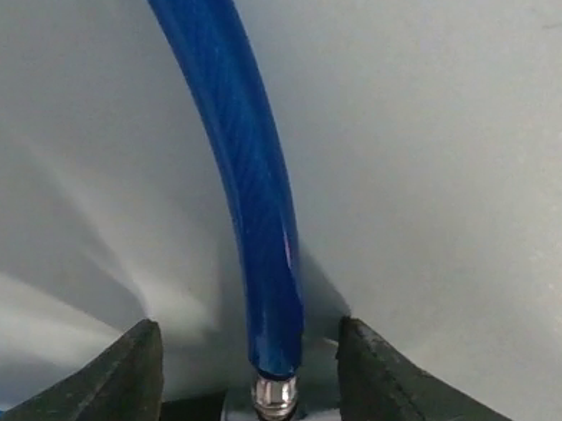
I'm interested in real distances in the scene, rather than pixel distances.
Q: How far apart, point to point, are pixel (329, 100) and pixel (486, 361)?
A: approximately 0.086 m
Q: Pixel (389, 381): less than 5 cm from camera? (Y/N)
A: N
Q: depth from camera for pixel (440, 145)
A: approximately 0.122 m
